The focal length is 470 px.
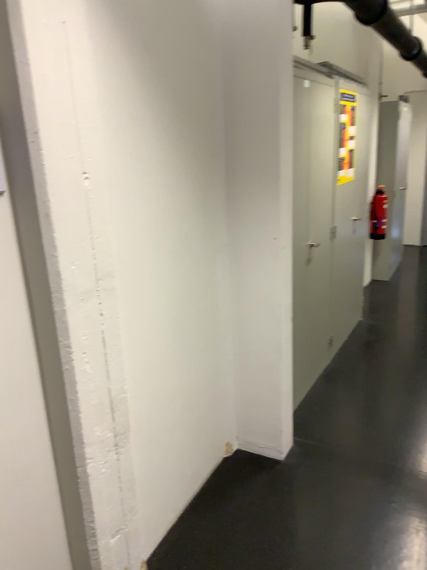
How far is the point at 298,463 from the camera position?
93.3 inches

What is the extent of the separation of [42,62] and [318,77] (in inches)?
76.4

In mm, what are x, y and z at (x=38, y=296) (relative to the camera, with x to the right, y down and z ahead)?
(-509, 51, 1378)

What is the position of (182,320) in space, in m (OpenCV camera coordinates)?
(-0.13, 0.18, 2.01)

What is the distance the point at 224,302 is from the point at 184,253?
1.39 feet

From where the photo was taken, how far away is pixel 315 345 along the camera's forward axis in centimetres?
314

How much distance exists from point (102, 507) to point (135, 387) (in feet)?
1.35

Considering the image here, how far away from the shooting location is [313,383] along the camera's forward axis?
10.2 ft

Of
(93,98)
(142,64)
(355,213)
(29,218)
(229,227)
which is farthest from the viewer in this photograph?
(355,213)

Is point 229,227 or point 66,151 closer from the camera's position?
point 66,151

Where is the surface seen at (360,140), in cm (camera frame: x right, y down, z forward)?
(120, -112, 383)

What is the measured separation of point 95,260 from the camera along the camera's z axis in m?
1.46

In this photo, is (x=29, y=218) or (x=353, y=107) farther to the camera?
(x=353, y=107)

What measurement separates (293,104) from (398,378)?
6.24 ft

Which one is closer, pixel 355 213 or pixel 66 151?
pixel 66 151

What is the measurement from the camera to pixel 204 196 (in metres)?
2.06

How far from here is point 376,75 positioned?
4820mm

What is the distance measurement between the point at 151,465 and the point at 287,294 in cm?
96

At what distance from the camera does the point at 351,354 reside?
355 cm

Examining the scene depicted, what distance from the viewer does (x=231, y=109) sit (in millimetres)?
2066

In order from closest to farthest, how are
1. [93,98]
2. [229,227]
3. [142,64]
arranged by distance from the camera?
[93,98]
[142,64]
[229,227]

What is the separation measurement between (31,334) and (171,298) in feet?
2.10

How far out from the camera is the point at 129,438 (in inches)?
67.9
